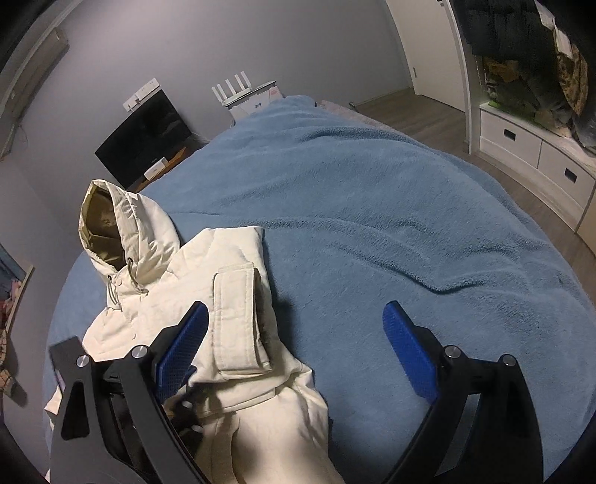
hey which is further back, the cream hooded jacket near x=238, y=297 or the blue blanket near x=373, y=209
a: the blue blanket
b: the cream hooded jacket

a

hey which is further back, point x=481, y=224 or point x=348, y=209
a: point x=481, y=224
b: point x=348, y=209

b

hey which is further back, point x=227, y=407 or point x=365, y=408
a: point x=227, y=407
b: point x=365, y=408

a

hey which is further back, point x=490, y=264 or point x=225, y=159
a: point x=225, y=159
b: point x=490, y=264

a

